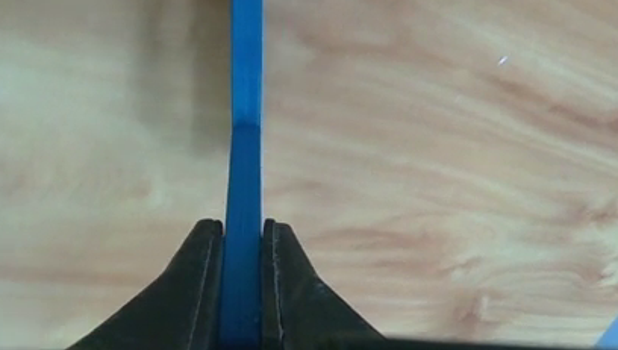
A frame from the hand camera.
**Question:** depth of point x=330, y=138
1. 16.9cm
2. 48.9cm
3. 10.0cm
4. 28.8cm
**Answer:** 4.

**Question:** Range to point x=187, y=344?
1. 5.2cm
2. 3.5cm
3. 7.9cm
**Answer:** 3.

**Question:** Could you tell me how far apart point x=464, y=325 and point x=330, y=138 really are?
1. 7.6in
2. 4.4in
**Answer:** 1.

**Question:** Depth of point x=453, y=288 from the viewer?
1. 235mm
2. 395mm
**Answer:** 2.

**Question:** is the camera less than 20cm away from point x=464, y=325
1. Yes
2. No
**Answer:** 2.

